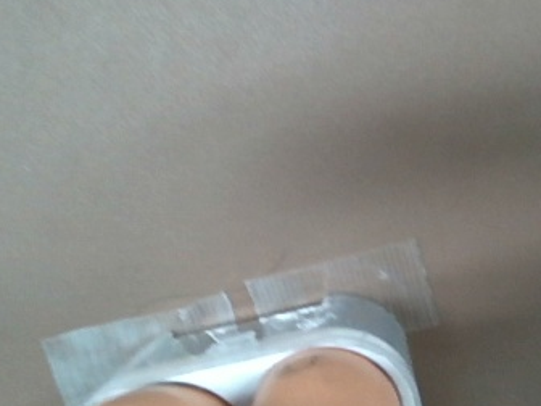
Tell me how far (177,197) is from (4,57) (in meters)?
0.064

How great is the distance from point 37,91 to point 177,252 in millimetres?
63

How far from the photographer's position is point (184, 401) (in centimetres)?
16.1

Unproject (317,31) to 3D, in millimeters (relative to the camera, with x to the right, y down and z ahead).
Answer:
(14, -49, 181)

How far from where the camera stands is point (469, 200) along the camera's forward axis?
0.602 ft

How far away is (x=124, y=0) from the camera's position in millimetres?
190

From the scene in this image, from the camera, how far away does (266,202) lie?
0.195m

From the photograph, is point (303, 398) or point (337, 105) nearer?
point (303, 398)

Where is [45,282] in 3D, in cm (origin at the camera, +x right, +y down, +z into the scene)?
(-7.2, 2.6, 21.3)

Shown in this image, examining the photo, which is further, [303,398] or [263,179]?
[263,179]

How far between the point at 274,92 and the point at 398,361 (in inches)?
3.36

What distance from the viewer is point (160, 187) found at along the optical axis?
0.655ft

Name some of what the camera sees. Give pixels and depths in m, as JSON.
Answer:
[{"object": "box", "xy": [379, 327], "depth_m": 0.180}]

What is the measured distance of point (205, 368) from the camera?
171 mm

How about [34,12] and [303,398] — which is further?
[34,12]

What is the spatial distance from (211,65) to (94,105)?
3.8 centimetres

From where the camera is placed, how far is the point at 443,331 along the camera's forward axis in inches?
7.61

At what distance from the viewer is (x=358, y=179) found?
18.8cm
